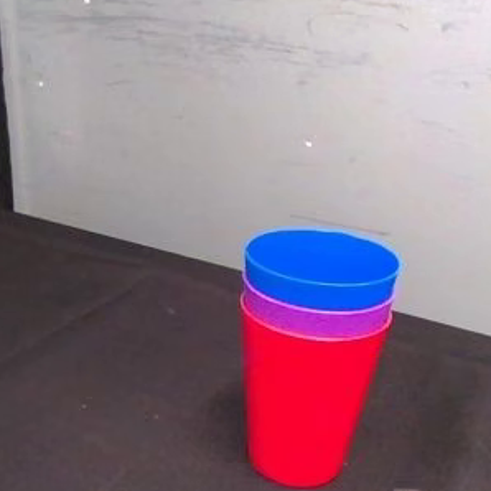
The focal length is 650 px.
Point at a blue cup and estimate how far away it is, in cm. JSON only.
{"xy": [315, 259], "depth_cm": 29.0}
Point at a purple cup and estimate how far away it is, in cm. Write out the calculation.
Pixel: (294, 320)
Opposite edges: (242, 302), (384, 323)
Apparent size = √((384 − 242)² + (323 − 302)²) = 144 px
True size ≈ 5.7 cm
Depth = focal length × true size / apparent size = 650 × 5.7 / 144 = 25.7 cm
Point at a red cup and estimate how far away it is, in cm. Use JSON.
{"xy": [307, 383], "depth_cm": 26.0}
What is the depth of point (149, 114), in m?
0.833
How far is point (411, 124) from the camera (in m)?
0.687
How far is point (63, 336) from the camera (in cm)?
40.4
